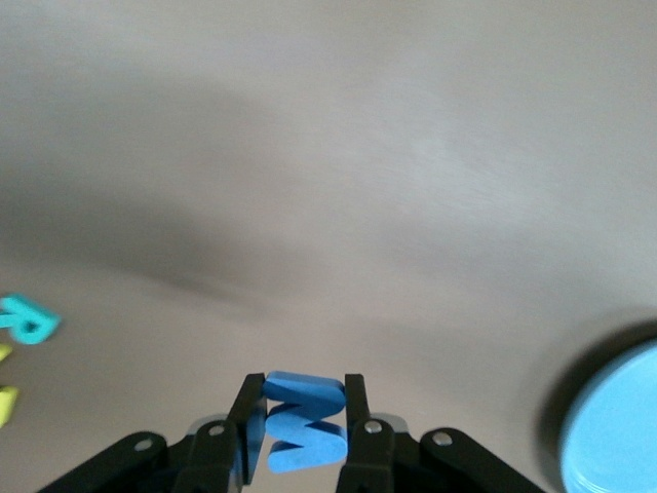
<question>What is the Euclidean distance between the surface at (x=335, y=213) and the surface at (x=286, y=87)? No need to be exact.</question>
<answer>9 centimeters</answer>
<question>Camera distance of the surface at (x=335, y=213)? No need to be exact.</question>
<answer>27 centimeters</answer>
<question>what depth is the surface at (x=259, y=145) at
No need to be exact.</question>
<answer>25 centimeters</answer>
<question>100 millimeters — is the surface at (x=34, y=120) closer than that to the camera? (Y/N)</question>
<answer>N</answer>
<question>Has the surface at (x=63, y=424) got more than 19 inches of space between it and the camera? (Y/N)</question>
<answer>N</answer>
